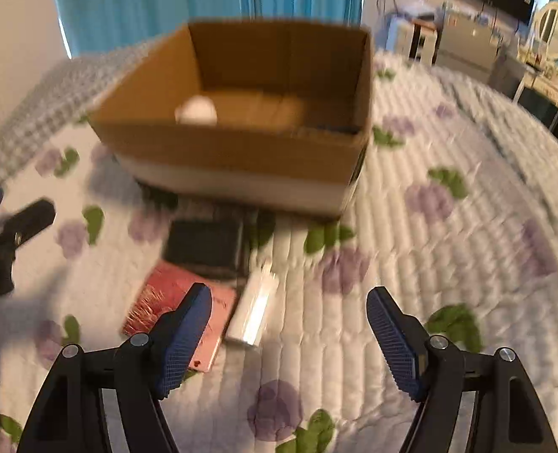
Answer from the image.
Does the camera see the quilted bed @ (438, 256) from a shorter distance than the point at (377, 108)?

Yep.

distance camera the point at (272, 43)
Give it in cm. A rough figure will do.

Approximately 25 cm.

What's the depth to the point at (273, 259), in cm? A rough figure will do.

Approximately 22 cm.

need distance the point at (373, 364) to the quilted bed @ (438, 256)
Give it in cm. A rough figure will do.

Approximately 9 cm.

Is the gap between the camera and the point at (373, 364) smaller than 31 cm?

Yep.

